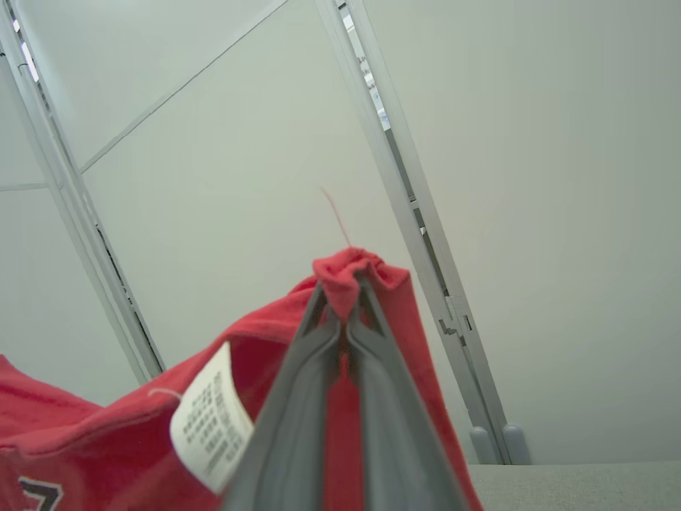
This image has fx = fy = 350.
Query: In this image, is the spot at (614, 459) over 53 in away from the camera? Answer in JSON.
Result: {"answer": false}
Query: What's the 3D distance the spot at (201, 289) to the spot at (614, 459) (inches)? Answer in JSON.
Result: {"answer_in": 40.7}
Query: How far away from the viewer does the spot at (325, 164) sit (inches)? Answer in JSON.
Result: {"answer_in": 30.5}
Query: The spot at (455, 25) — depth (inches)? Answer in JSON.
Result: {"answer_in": 24.5}
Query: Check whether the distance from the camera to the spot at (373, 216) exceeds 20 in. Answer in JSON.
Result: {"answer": true}
